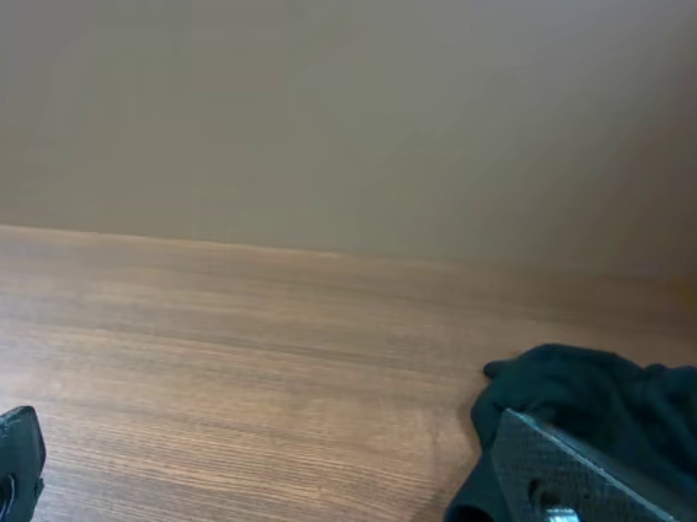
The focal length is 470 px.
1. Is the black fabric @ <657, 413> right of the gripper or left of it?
Right.
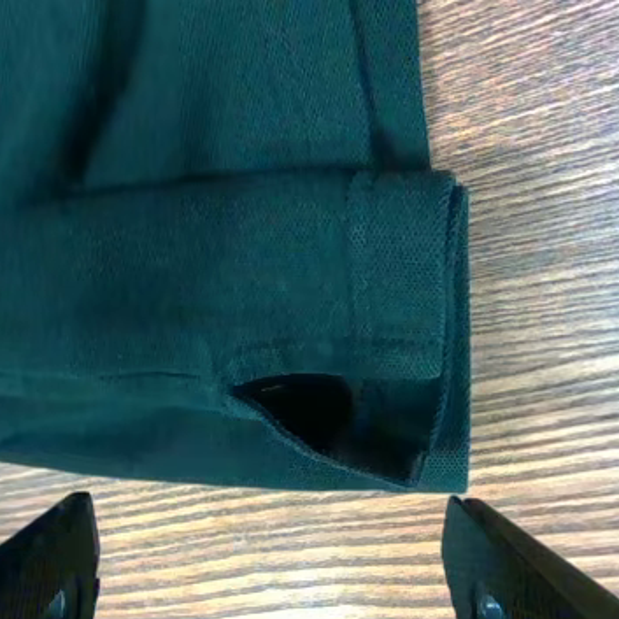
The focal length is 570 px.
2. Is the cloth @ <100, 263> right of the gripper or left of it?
Left.
